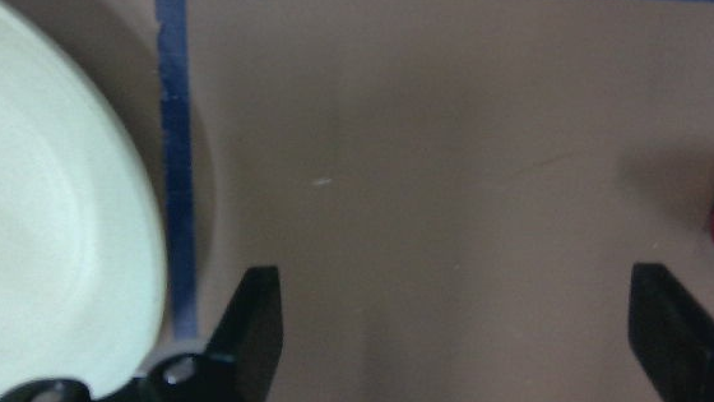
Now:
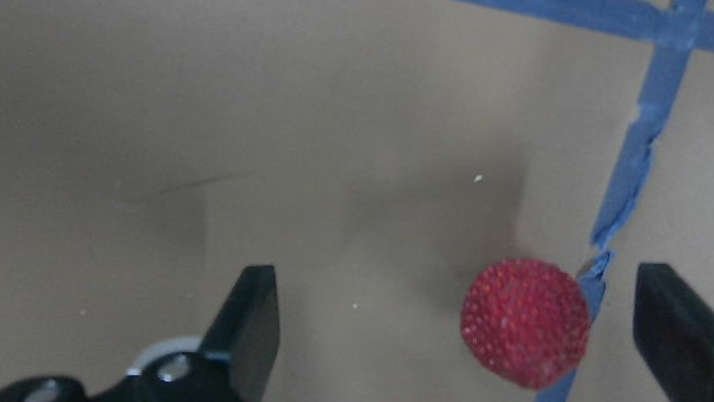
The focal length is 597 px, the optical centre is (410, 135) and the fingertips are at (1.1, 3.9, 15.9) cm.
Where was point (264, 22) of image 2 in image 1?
[599, 41]
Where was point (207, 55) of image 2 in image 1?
[556, 70]
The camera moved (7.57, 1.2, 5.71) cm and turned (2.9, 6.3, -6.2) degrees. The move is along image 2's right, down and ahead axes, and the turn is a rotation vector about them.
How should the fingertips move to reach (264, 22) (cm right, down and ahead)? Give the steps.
Same point in image 1: (599, 41)
Lens distortion: small
With the camera's turn undone = (599, 41) rotated by (-2.9, -6.3, 6.2) degrees = (535, 91)
Shift in x = 535 - 264 = 271 px
Pixels from centre = 535 - 410 = 125 px
Depth = (focal length × move right - pixels from centre × move ahead) / shift = (597 × 7.57 - 125 × 5.71) / 271 = (4519.29 - 713.75) / 271 = 3805.54 / 271 = 14.0 cm
Right of the camera = (x - centre x) × depth / focal length = (264 - 410) × 14.0 / 597 = -3.4 cm
Down from the camera = (y - centre y) × depth / focal length = (22 - 135) × 14.0 / 597 = -2.6 cm
From the fingertips = (right, down, depth) - fingertips = (-3.4, -2.6, 14.0) - (1.1, 3.9, 15.9) = (-4.5, -6.5, -1.9) cm
If I closed now, would that point be between the fingertips? no
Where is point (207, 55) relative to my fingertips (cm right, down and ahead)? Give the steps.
Same point in image 1: (556, 70)
Lens distortion: small
With the camera's turn undone = (556, 70) rotated by (-2.9, -6.3, 6.2) degrees = (492, 114)
Shift in x = 492 - 207 = 285 px
Pixels from centre = 492 - 410 = 82 px
Depth = (focal length × move right - pixels from centre × move ahead) / shift = (597 × 7.57 - 82 × 5.71) / 285 = (4519.29 - 468.22) / 285 = 4051.07 / 285 = 14.2 cm
Right of the camera = (x - centre x) × depth / focal length = (207 - 410) × 14.2 / 597 = -4.8 cm
Down from the camera = (y - centre y) × depth / focal length = (55 - 135) × 14.2 / 597 = -1.9 cm
From the fingertips = (right, down, depth) - fingertips = (-4.8, -1.9, 14.2) - (1.1, 3.9, 15.9) = (-5.9, -5.8, -1.7) cm
If I closed now, would that point be between the fingertips? no
